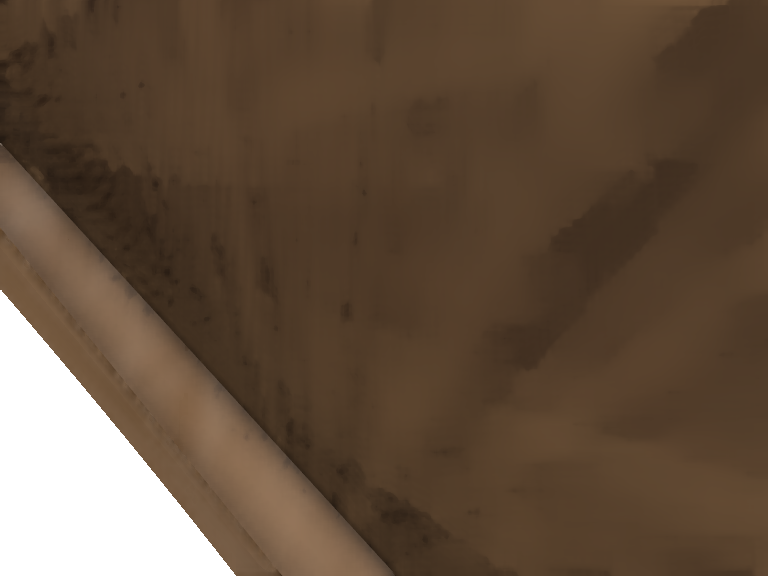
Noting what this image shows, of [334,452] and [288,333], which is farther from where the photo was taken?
[334,452]

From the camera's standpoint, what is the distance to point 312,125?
0.16 m

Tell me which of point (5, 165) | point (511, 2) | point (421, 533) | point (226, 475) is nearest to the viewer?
point (511, 2)

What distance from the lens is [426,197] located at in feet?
0.47

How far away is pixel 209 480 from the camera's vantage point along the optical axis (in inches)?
23.89

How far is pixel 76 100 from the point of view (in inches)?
14.18

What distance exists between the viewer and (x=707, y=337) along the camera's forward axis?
0.10m

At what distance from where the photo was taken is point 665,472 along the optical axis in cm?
13.8

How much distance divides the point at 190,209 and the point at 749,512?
33.4cm

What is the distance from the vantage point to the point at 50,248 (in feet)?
2.62

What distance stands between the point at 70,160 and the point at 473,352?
1.861ft

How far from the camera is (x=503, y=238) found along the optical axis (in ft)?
0.43

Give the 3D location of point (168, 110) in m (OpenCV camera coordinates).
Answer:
(-0.122, -0.100, 0.245)

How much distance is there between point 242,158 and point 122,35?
0.329ft

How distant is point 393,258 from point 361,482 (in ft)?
1.04

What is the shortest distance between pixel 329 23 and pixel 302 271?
0.443 ft

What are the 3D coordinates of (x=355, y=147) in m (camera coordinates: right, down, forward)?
(-0.010, -0.050, 0.153)

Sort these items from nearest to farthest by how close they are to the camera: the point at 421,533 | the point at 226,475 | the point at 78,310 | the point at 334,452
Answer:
the point at 421,533 < the point at 334,452 < the point at 226,475 < the point at 78,310

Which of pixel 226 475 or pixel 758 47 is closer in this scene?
pixel 758 47

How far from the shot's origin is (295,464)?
0.63 meters

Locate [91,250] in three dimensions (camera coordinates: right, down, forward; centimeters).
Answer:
(-54.7, -7.0, 80.9)

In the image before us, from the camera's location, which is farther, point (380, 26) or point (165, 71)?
point (165, 71)

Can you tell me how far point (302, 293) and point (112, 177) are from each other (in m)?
0.29
